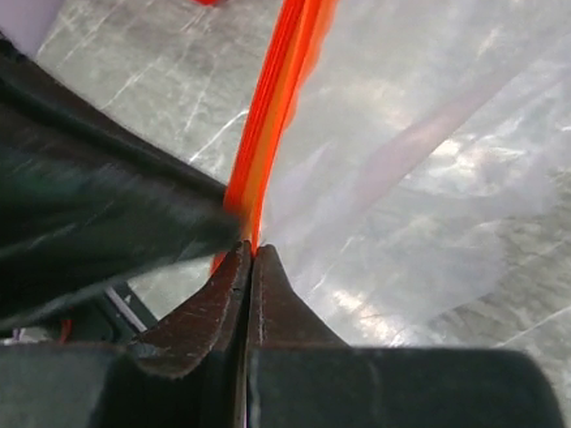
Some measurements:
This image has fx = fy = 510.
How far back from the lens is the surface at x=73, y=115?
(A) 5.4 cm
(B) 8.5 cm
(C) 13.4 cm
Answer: (C)
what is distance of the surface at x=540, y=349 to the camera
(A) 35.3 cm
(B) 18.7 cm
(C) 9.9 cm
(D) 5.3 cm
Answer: (A)
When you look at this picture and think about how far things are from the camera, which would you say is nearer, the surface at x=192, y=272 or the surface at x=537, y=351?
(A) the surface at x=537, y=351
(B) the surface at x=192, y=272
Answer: (A)
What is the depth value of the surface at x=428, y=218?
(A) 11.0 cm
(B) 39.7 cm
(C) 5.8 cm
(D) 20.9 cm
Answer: (B)
